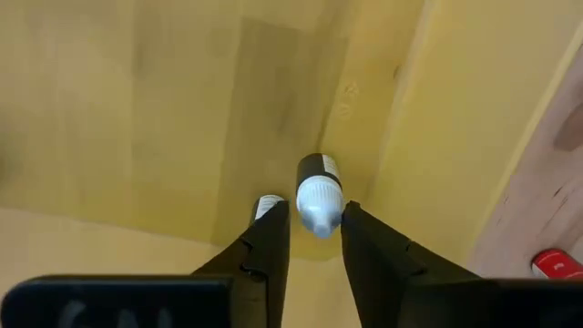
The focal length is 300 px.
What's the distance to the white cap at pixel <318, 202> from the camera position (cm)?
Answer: Roughly 10.3cm
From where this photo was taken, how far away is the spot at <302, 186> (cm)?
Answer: Roughly 11.2cm
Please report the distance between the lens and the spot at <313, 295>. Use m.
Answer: Roughly 0.173m
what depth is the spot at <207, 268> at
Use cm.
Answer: Roughly 6.1cm
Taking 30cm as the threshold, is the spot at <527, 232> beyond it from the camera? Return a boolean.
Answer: False
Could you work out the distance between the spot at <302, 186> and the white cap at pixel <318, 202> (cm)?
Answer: Roughly 1.2cm
